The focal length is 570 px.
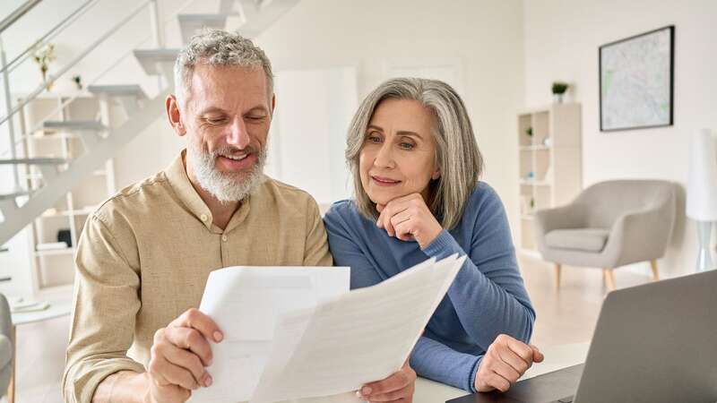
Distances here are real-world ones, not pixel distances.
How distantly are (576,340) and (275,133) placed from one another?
13.4ft

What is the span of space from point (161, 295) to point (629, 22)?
5265 mm

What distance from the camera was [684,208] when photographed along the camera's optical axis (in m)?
4.68

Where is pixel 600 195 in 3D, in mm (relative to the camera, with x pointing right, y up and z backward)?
(2179, 52, -5082)

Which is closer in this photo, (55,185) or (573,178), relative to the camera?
(55,185)

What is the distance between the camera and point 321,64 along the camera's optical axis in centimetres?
652

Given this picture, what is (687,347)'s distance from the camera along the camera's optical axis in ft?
2.39

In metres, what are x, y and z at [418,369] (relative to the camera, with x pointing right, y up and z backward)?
(0.13, -0.36, -1.21)

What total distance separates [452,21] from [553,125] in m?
1.90

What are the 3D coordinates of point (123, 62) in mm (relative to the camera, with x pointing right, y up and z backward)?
(-2484, 1471, -5969)

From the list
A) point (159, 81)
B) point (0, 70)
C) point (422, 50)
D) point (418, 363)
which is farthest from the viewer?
point (422, 50)

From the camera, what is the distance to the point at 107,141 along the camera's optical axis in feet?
13.2

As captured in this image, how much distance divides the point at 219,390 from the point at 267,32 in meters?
6.01

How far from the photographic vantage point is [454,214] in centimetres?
145

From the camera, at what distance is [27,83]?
18.7 feet

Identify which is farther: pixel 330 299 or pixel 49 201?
pixel 49 201

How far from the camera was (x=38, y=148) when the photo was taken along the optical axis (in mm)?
5723

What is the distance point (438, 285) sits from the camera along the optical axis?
31.4 inches

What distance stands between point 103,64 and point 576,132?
16.6 feet

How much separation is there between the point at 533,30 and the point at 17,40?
18.5ft

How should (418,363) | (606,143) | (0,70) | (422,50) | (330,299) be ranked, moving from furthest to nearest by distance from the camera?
(422,50) → (606,143) → (0,70) → (418,363) → (330,299)

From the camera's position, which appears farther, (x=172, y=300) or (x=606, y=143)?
(x=606, y=143)

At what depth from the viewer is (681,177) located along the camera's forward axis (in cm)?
473
